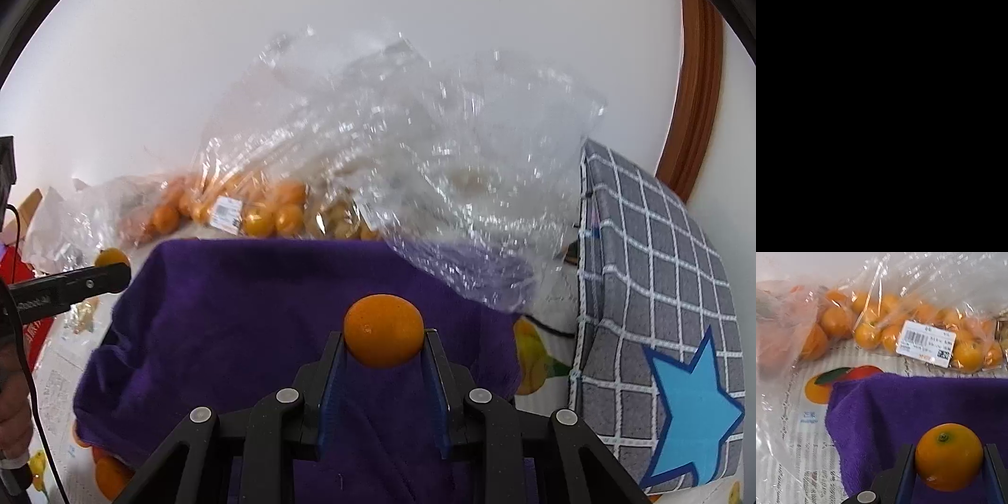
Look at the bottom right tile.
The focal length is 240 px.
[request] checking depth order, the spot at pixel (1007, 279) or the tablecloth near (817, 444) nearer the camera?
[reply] the tablecloth near (817, 444)
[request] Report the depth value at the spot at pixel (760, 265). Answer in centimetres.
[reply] 29 cm
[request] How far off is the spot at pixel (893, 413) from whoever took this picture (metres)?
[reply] 0.20 m
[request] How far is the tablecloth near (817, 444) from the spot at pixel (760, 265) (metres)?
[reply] 0.26 m
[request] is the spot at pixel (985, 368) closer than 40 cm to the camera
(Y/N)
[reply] Y
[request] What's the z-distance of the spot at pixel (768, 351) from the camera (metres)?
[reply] 0.20 m
